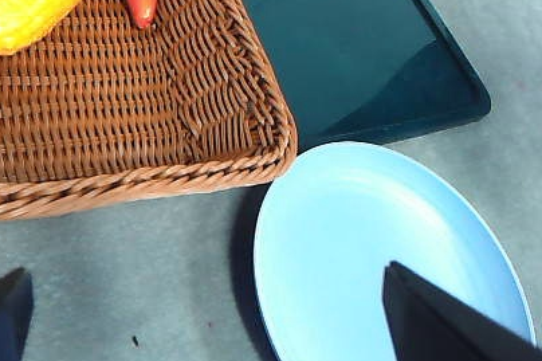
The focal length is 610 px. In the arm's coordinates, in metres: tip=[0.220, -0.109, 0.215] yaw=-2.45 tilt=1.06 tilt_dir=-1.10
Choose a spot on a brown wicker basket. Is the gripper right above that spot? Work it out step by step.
Brown wicker basket: at (112, 113)
Where the gripper would land: below the image
Gap right in the image: about 0.005 m
Gap up in the image: about 0.187 m
Image right, in the arm's axes = (cos(yaw), sin(yaw)) = (cos(-2.45), sin(-2.45)) = (-0.770, -0.638)
Image up, in the arm's axes = (-sin(yaw), cos(yaw)) = (0.638, -0.770)
Move = gap right * image right + gap up * image up = 0.005 * (-0.770, -0.638) + 0.187 * (0.638, -0.770) = (0.115, -0.147) m
Target = tip + move = (0.220, -0.109) + (0.115, -0.147) = (0.335, -0.256) m
Distance to move = sqrt(0.115^2 + (-0.147)^2) = 0.187 m
Lined up (within 0.02 m)? 0.187 >= 0.02, so no
